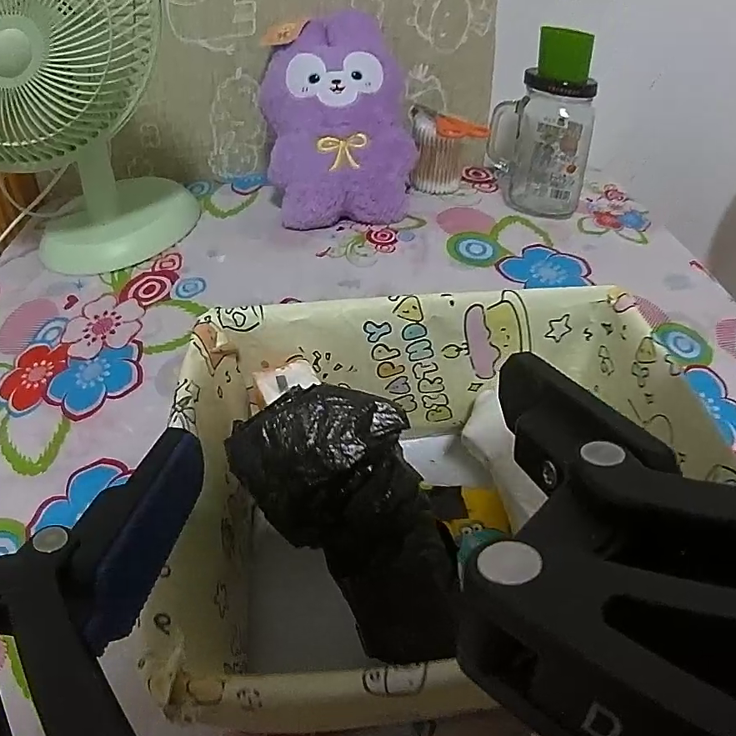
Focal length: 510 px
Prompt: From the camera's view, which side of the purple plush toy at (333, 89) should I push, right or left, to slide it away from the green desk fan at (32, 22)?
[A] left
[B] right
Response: A

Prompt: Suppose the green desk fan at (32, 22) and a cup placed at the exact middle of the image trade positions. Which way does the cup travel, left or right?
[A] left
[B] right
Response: A

